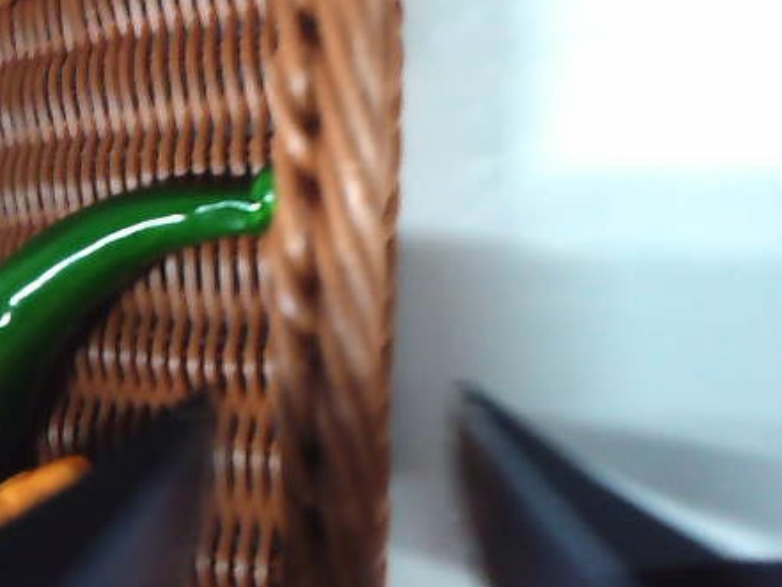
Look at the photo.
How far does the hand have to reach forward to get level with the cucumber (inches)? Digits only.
1.8
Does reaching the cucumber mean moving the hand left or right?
left
